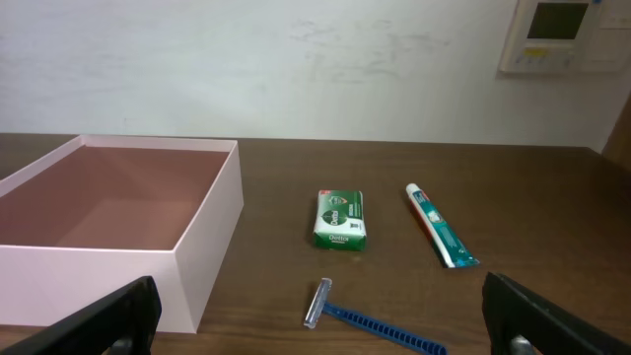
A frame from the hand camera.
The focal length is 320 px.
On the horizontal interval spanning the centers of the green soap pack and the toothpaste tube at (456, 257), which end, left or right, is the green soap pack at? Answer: left
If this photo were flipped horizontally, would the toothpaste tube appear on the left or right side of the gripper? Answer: left
